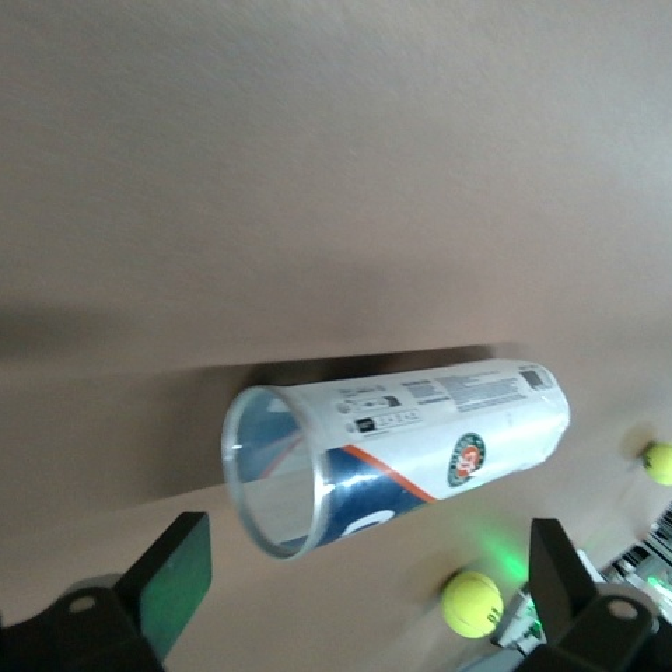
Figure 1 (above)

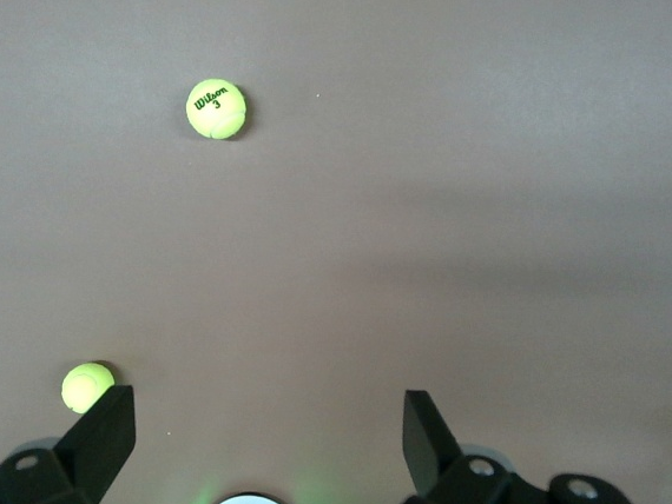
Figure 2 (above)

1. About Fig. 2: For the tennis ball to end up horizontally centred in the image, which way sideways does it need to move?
right
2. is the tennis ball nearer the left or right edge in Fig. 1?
right
